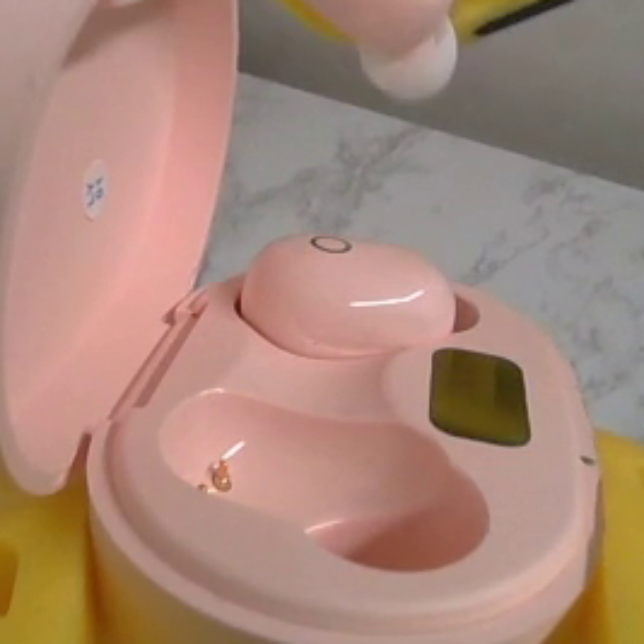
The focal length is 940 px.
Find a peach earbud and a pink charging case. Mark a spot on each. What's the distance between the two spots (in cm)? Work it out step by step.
Peach earbud: pixel (319, 295), depth ≈ 8.6 cm
Pink charging case: pixel (346, 531), depth ≈ 7.0 cm
Offset in the image plane ≈ 1.6 cm
Depth offset = 8.6 - 7.0 = 1.6 cm
Total distance = √(offset in the image plane² + depth offset²) = √(1.6² + 1.6²) = 2.3 cm
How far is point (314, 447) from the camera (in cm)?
7.4
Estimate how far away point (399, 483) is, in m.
0.072
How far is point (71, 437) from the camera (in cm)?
7.1
